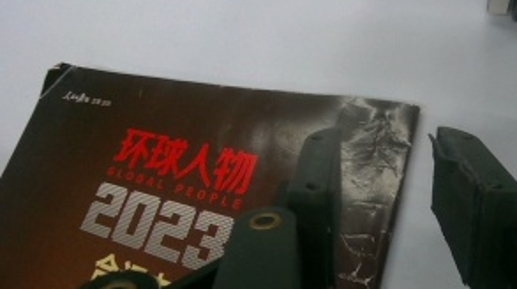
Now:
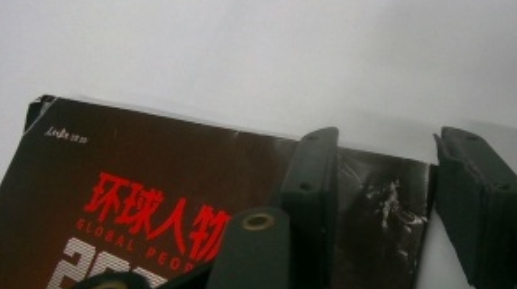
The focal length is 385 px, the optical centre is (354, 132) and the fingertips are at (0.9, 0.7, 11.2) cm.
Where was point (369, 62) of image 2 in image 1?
[359, 34]
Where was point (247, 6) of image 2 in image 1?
out of view
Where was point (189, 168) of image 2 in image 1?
[210, 120]
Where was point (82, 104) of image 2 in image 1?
[100, 72]
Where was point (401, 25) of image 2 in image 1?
[385, 6]
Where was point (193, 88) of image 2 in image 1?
[207, 58]
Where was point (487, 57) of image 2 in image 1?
[453, 28]
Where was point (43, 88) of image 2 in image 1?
[58, 58]
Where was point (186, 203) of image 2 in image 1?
[209, 148]
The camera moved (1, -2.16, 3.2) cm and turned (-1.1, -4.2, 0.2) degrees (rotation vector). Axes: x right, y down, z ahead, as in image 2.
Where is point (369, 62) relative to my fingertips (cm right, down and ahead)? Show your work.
Same point in image 1: (359, 34)
Lens distortion: small
Without the rotation = (359, 34) rotated by (1.1, 4.2, -0.2) degrees = (387, 26)
Parallax in y = 26 - 62 = -36 px
Pixels from centre = 26 - 132 = -106 px
Depth = (focal length * move down - pixels from centre * move ahead) / parallax = (385 * (-2.16) - (-106) * 3.2) / (-36) = (-831.6 - (-339.2)) / (-36) = -492.4 / (-36) = 13.7 cm
Right of the camera = (x - centre x) * depth / focal length = (369 - 354) * 13.7 / 385 = 0.5 cm
Down from the camera = (y - centre y) * depth / focal length = (62 - 132) * 13.7 / 385 = -2.5 cm
Offset = (right, down, depth) - fingertips = (0.5, -2.5, 13.7) - (0.9, 0.7, 11.2) = (-0.4, -3.2, 2.5) cm
Between the fingers? no
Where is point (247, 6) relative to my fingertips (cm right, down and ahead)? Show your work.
Same point in image 1: out of view, so can't triangulate
Estimated depth ≈ 17.3 cm
Right of the camera = (x - centre x) * depth / focal length = (247 - 354) * 17.3 / 385 = -4.8 cm
Down from the camera = (y - centre y) * depth / focal length = (6 - 132) * 17.3 / 385 = -5.7 cm
Offset = (right, down, depth) - fingertips = (-4.8, -5.7, 17.3) - (0.9, 0.7, 11.2) = (-5.7, -6.4, 6.1) cm
Between the fingers? no
